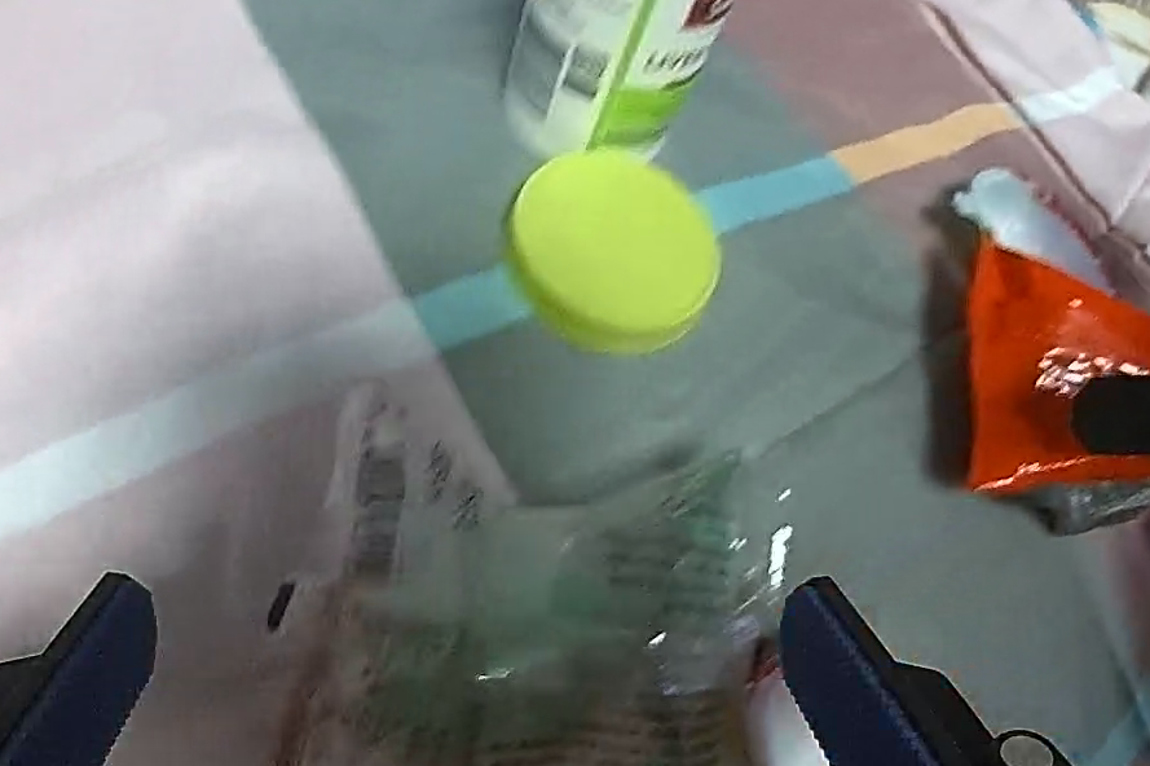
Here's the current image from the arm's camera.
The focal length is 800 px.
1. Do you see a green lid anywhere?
yes
